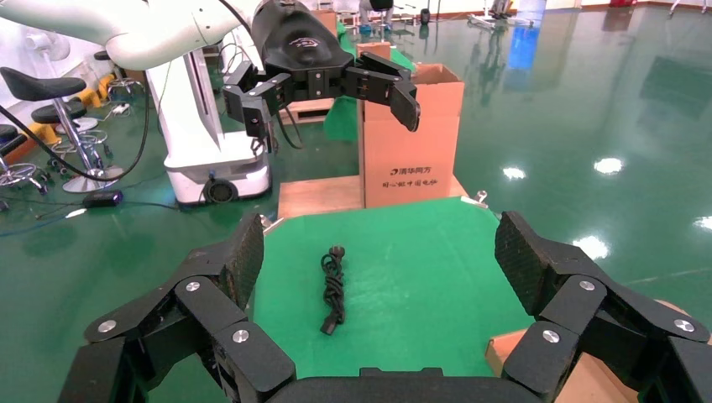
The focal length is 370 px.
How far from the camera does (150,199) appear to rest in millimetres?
2361

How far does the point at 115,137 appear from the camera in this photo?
3259 millimetres

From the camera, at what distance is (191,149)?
85.81 inches

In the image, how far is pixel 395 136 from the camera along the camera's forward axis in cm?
159.2

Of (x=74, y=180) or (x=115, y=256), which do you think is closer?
(x=115, y=256)

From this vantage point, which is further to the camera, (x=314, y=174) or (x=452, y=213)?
(x=314, y=174)

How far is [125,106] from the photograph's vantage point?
12.581 feet

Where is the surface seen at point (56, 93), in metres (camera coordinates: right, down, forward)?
(-1.902, -0.706, 2.285)

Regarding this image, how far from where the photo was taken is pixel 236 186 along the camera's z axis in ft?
7.464

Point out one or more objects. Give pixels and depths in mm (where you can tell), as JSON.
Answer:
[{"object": "box", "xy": [509, 345]}, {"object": "tall carton", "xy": [412, 139], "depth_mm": 1612}, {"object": "power cord", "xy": [333, 290]}]

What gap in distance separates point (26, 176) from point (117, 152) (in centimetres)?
61.6

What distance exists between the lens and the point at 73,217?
2.234 metres

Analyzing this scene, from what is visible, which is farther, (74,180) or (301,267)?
(74,180)

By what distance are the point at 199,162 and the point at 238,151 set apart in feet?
0.752

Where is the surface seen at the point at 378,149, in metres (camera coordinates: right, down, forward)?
(0.087, -0.249, 1.617)

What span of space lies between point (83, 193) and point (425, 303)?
264.1 centimetres

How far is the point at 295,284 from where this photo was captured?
0.775m

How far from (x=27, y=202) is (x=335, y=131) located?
6.817 feet
